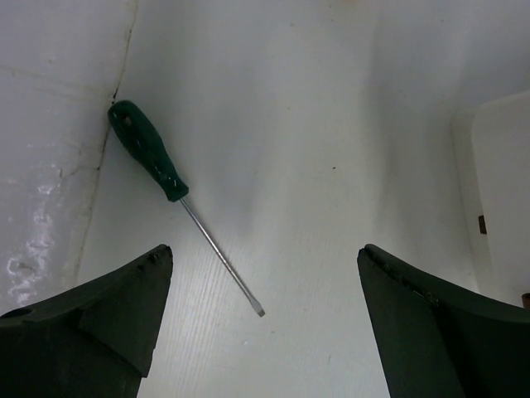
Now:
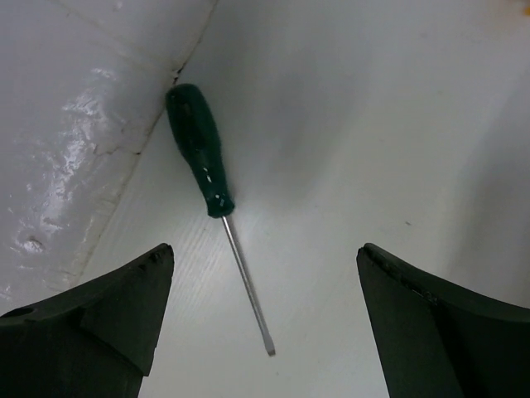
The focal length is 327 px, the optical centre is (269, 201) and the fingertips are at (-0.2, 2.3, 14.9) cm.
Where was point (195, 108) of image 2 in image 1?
[135, 118]
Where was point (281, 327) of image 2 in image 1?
[263, 288]
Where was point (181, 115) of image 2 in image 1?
[125, 127]
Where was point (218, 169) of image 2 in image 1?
[165, 159]
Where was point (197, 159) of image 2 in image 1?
[147, 157]
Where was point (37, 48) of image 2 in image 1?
out of view
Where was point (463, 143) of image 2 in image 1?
[352, 95]
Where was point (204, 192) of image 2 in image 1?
[158, 180]
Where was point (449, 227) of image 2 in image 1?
[367, 162]
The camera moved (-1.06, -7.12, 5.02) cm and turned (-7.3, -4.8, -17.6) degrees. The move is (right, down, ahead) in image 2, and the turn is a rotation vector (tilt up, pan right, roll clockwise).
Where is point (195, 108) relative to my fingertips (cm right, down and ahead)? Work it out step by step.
In image 1: (135, 118)
Lens distortion: small
Corrected for the turn = (135, 118) rotated by (7.3, 4.8, 17.6) degrees = (198, 41)
Shift in y = 41 - 108 = -67 px
Pixels from centre = 41 - 201 = -160 px
Depth = (focal length · move down - pixels from centre · move ahead) / shift = (327 · (-7.12) - (-160) · 5.02) / (-67) = (-2328.24 - (-803.2)) / (-67) = -1525.04 / (-67) = 22.8 cm
Right of the camera = (x - centre x) · depth / focal length = (195 - 269) · 22.8 / 327 = -5.2 cm
Down from the camera = (y - centre y) · depth / focal length = (108 - 201) · 22.8 / 327 = -6.5 cm
Offset = (right, down, depth) - fingertips = (-5.2, -6.5, 22.8) - (-0.2, 2.3, 14.9) = (-5.0, -8.8, 7.9) cm
If I closed now, would that point be between the fingertips? no
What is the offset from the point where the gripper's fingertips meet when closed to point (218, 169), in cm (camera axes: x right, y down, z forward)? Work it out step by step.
In image 1: (165, 159)
Lens distortion: small
Corrected for the turn = (165, 159) rotated by (7.3, 4.8, 17.6) degrees = (215, 92)
Shift in y = 92 - 169 = -77 px
Pixels from centre = 92 - 201 = -109 px
Depth = (focal length · move down - pixels from centre · move ahead) / shift = (327 · (-7.12) - (-109) · 5.02) / (-77) = (-2328.24 - (-547.18)) / (-77) = -1781.06 / (-77) = 23.1 cm
Right of the camera = (x - centre x) · depth / focal length = (218 - 269) · 23.1 / 327 = -3.6 cm
Down from the camera = (y - centre y) · depth / focal length = (169 - 201) · 23.1 / 327 = -2.3 cm
Offset = (right, down, depth) - fingertips = (-3.6, -2.3, 23.1) - (-0.2, 2.3, 14.9) = (-3.4, -4.6, 8.2) cm
If I closed now, would that point be between the fingertips? no
